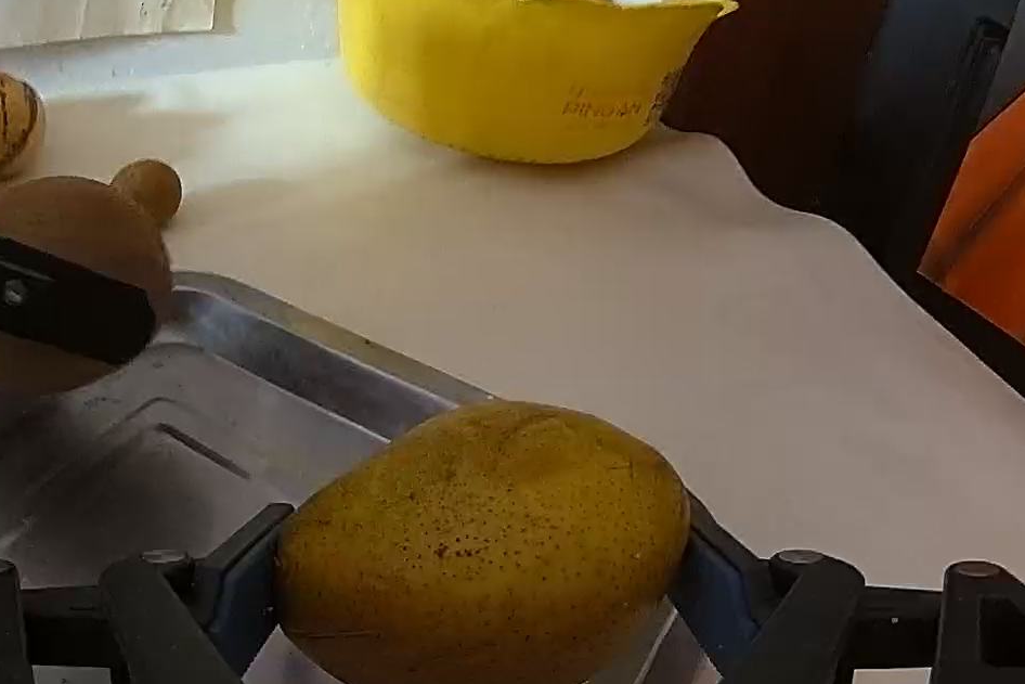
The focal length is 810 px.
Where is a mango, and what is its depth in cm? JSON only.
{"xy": [480, 554], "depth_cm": 10.3}
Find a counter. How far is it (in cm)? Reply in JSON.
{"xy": [637, 294], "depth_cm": 30.9}
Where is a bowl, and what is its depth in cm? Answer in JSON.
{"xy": [507, 66], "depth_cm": 32.2}
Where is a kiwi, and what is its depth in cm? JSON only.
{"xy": [53, 219], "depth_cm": 16.0}
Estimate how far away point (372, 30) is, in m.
0.34
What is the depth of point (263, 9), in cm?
43.0
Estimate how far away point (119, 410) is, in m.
0.21
